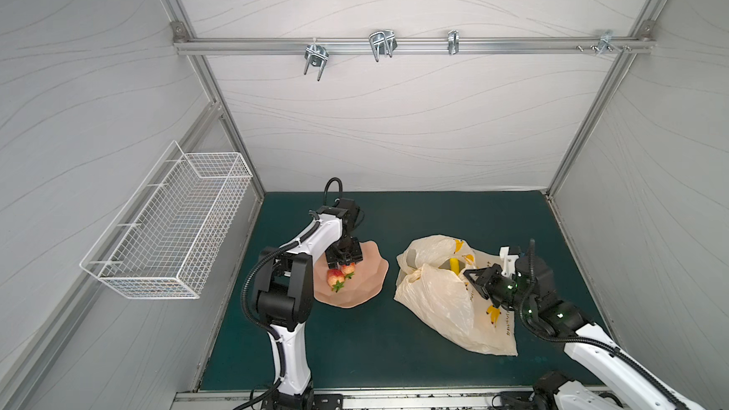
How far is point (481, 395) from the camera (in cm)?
78.9
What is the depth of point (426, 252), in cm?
93.2
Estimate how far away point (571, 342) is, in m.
0.538
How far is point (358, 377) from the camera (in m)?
0.833
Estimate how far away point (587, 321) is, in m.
0.554
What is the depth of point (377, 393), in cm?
78.2
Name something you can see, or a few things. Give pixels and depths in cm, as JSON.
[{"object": "banana print plastic bag", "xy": [432, 281], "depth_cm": 76.4}]
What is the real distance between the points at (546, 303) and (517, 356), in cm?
31.6
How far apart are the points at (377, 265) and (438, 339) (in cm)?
29.4
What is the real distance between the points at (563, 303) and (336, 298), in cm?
61.1
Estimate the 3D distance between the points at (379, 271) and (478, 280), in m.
0.372
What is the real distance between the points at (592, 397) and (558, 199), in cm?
86.0
